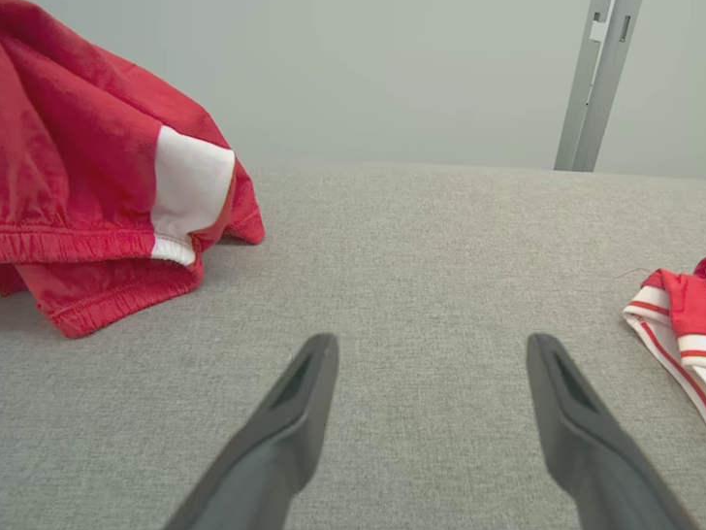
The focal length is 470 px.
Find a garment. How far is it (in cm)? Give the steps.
Position in the image: (79, 185)
Endpoints: (61, 331), (104, 49)
Size in the image = sqrt((104 - 61)^2 + (331 - 49)^2) = 285 px
True size: about 14.3 cm
Distance = focal length * true size / size in the image = 470 * 14.3 / 285 = 23.6 cm
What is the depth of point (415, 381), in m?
0.24
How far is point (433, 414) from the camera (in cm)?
22.5
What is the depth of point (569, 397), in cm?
8.6
